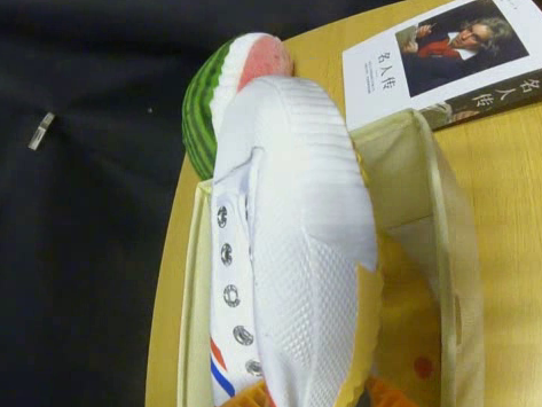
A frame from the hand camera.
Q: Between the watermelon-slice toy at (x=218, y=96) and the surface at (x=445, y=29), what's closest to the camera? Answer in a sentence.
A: The nearer to the camera, of the watermelon-slice toy at (x=218, y=96) and the surface at (x=445, y=29), is the surface at (x=445, y=29).
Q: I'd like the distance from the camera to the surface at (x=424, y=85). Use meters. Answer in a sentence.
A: The distance from the camera to the surface at (x=424, y=85) is 0.368 m.
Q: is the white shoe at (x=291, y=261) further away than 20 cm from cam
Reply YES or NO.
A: NO
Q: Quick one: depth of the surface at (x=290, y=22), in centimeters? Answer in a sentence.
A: The camera sees the surface at (x=290, y=22) at a depth of 71.1 cm.
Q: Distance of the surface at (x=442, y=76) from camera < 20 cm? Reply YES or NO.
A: NO
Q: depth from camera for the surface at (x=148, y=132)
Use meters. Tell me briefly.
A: The surface at (x=148, y=132) sits 1.046 m from the camera.
